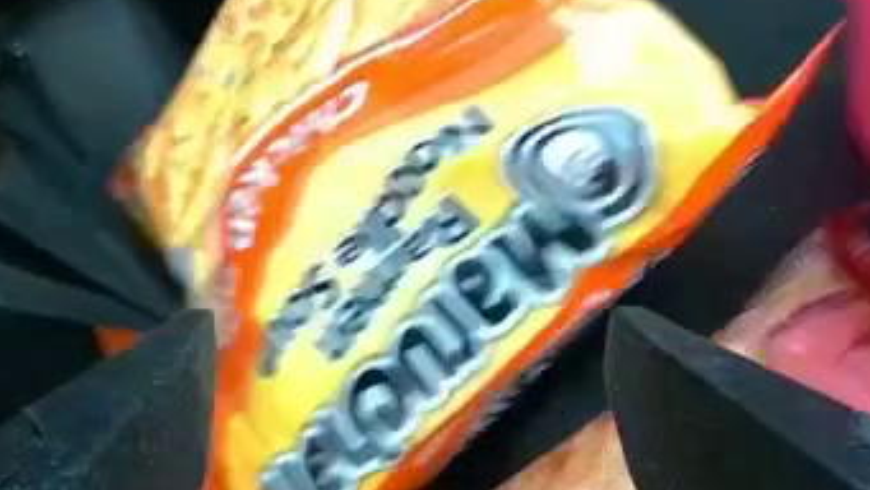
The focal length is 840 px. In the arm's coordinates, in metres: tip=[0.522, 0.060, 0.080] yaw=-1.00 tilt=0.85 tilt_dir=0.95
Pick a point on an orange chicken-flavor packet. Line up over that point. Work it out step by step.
Orange chicken-flavor packet: at (419, 256)
Spot straight below the gripper: (494, 404)
Gap right in the image ≈ -0.011 m
Gap up in the image ≈ 0.026 m
Image right, in the arm's axes = (cos(yaw), sin(yaw)) = (cos(-1.00), sin(-1.00)) = (0.540, -0.841)
Image up, in the arm's axes = (-sin(yaw), cos(yaw)) = (0.841, 0.540)
Move = gap right × image right + gap up × image up = -0.011 × (0.540, -0.841) + 0.026 × (0.841, 0.540) = (0.016, 0.023) m
New position = tip + move = (0.522, 0.060) + (0.016, 0.023) = (0.538, 0.083) m
Length of the move = √(0.016² + 0.023²) = 0.028 m
Lined up already (within 0.02 m)? 0.028 ≥ 0.02, so no
